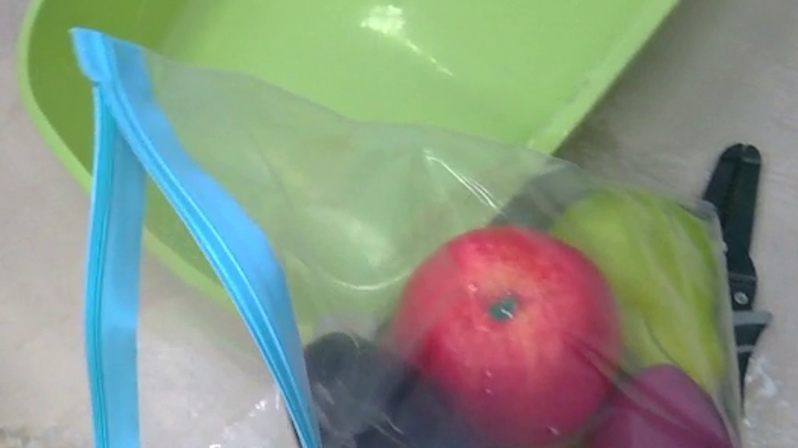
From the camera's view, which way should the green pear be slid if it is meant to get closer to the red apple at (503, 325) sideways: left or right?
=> Left.
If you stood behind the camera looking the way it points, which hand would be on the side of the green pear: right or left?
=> Right.
